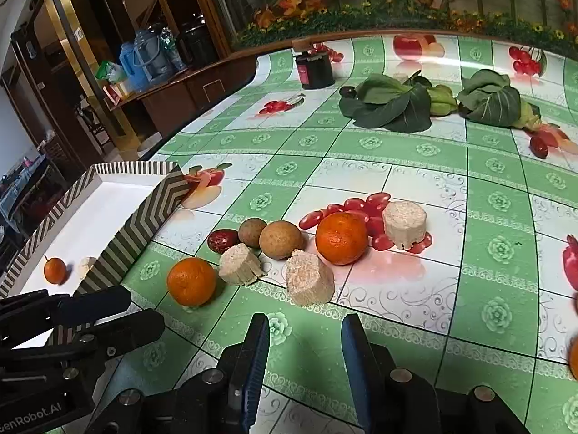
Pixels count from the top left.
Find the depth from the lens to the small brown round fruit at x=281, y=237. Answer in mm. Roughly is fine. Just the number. 181
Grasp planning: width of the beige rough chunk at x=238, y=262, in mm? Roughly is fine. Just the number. 27
